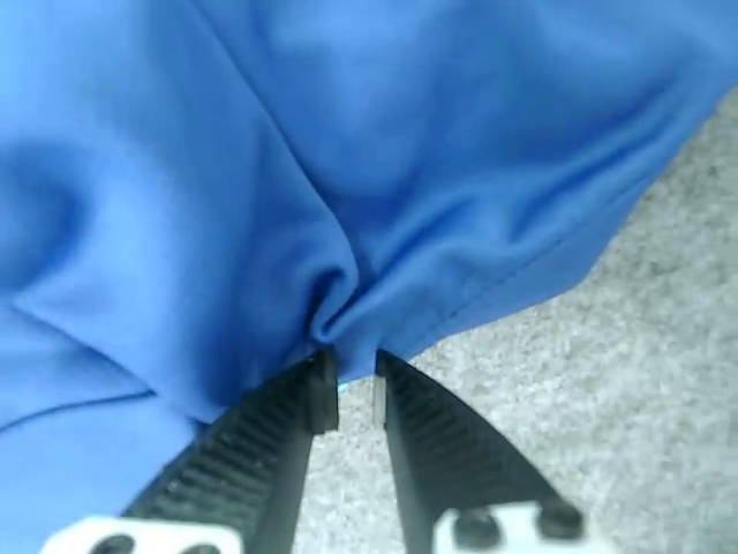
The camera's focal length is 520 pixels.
the blue shirt located at (288, 173) depth from viewpoint: 97 mm
viewer distance to the spot at pixel (91, 189): 63 mm
the blue shirt located at (288, 173) ↔ the spot at pixel (91, 189) distance: 40 mm
viewer distance to the spot at pixel (551, 446): 161 mm
larger camera distance the spot at pixel (441, 100) or the spot at pixel (725, 289): The spot at pixel (725, 289)
the spot at pixel (39, 204) z-depth: 60 mm
